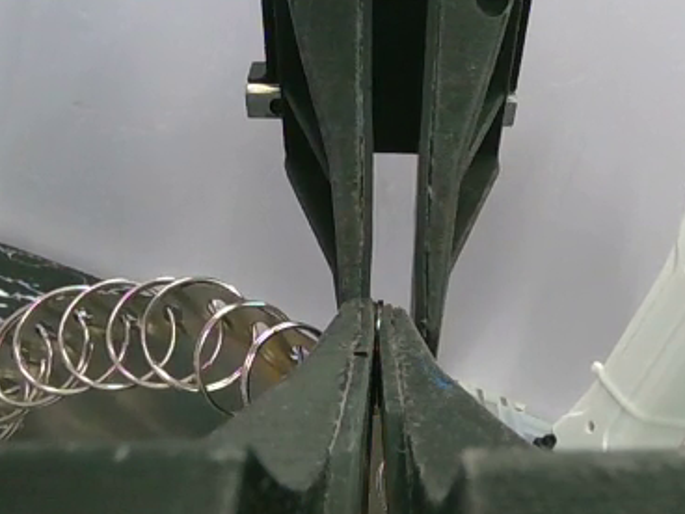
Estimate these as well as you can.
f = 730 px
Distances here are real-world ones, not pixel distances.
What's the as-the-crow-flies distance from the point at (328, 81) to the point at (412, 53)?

4 centimeters

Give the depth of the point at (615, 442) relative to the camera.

46 centimeters

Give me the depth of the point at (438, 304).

16 centimeters

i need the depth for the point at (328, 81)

16 centimeters

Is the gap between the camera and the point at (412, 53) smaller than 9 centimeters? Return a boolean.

false

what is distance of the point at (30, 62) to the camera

67 centimeters

